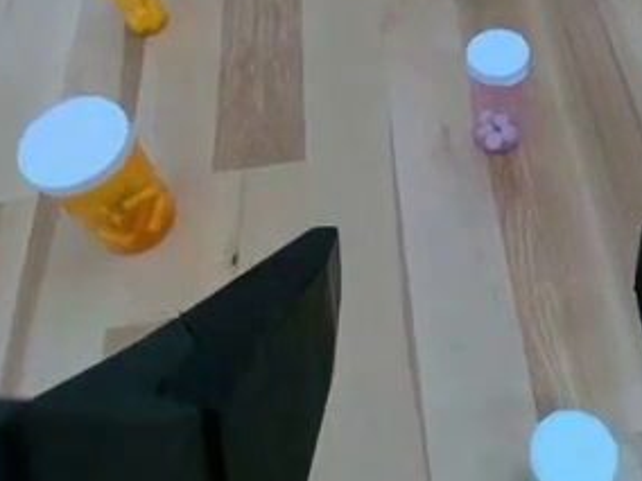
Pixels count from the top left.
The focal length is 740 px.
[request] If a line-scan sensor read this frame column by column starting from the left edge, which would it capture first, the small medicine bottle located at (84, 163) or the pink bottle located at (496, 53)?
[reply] the small medicine bottle
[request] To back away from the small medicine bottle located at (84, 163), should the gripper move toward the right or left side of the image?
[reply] right
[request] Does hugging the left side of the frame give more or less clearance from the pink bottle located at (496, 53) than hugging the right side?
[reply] more
